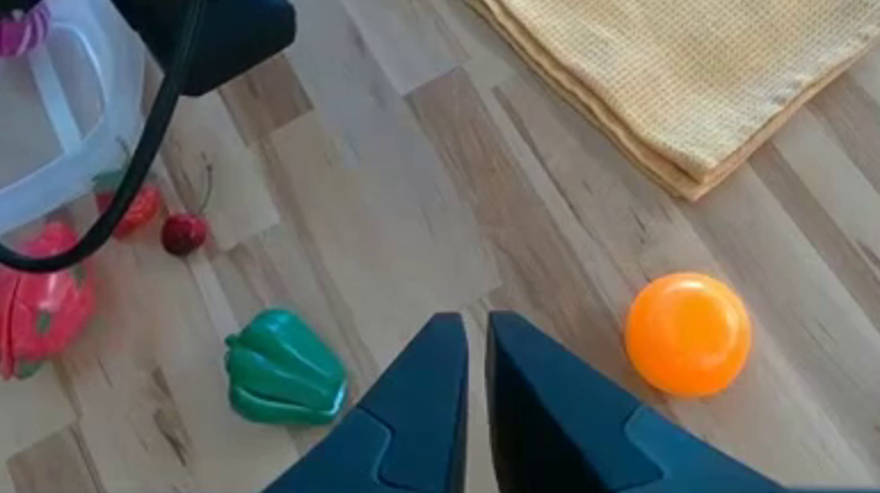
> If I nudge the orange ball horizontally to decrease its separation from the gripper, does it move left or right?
Left.
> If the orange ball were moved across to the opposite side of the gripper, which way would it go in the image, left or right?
Left.
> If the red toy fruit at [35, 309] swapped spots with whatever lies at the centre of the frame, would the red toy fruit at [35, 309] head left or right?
Right.
